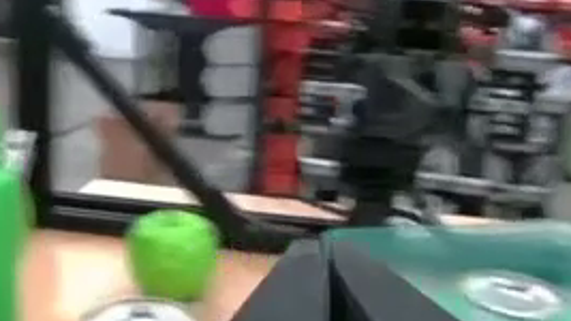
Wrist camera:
Q: I'm wondering how far the point at 456,311 is from the point at 50,120. (in millimeters)
A: 442 millimetres
Q: Compute the depth difference, the point at 251,170 minus the point at 405,180. (in millimeters)
A: 2113 millimetres
Q: Say which is more distant from the camera: the point at 456,311 or the point at 167,193.
A: The point at 167,193
